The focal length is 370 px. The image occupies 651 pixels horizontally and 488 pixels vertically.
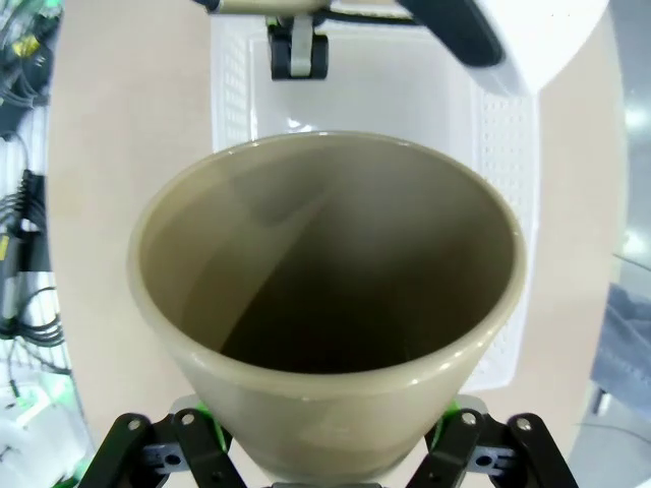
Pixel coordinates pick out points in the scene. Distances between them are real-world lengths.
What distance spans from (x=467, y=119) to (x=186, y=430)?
31.0cm

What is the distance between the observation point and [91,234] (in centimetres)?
29.1

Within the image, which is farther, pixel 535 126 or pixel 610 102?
pixel 610 102

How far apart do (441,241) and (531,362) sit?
1.050ft

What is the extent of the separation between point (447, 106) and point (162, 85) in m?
0.246

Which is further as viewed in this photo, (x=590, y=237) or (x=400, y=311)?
(x=590, y=237)

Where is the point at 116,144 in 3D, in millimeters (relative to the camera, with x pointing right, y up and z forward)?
(-185, 99, 279)

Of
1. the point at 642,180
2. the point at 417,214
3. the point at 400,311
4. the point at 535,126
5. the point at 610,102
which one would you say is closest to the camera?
the point at 417,214

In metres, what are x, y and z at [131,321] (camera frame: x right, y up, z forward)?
(-0.182, -0.060, 0.308)

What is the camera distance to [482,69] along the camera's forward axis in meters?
0.076

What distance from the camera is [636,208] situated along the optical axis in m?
1.222

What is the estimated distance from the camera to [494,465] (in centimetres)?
8.7

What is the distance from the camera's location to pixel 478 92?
0.288 metres

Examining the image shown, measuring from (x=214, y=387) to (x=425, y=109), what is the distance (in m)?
0.293

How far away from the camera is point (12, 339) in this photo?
0.430 m

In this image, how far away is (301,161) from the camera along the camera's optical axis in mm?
112

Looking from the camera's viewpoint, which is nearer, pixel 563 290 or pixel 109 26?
pixel 109 26

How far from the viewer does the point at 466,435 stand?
8.6cm

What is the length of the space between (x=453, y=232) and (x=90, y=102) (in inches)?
13.07

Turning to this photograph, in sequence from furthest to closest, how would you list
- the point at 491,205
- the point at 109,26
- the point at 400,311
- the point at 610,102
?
the point at 610,102, the point at 109,26, the point at 400,311, the point at 491,205

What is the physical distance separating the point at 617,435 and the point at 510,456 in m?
2.175

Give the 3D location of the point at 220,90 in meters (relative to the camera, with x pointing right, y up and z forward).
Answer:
(-0.088, 0.138, 0.277)

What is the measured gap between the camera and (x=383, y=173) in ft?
0.364
